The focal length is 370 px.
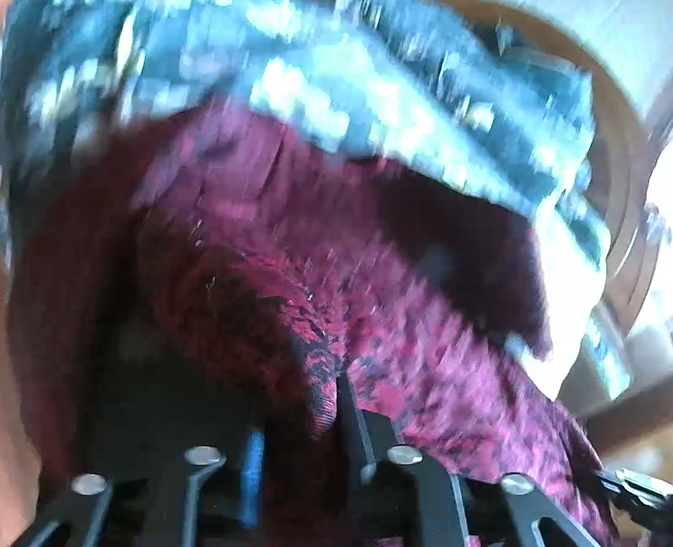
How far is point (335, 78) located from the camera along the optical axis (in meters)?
0.71

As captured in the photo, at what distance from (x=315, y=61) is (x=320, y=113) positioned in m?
0.21

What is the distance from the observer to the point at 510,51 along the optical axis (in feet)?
4.19

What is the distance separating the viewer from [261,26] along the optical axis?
2.247 ft

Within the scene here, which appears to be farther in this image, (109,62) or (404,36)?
(404,36)

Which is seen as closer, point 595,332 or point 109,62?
point 109,62

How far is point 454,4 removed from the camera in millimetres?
1604

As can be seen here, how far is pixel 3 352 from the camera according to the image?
0.51m

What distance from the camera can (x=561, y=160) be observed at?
1000 mm

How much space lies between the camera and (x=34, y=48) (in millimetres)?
327

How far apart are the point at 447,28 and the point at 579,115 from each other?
681 mm

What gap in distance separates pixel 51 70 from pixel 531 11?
2022 millimetres

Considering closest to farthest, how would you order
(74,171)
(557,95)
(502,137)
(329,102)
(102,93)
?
(74,171)
(102,93)
(329,102)
(502,137)
(557,95)

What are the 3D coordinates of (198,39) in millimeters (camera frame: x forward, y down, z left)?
(492, -385, 214)

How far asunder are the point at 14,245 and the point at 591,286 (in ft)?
4.49

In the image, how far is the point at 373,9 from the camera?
3.716 feet

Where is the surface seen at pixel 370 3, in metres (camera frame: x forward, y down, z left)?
(1.131, -1.011, -0.150)

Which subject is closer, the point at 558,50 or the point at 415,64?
the point at 415,64

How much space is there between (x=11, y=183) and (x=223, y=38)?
44.7cm

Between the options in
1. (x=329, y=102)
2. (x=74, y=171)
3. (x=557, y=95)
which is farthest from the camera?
(x=557, y=95)

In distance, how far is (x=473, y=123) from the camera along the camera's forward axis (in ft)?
3.41

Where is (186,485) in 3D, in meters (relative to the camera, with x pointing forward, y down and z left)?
(0.057, 0.039, 0.027)

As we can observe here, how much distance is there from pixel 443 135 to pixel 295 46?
46.7 cm
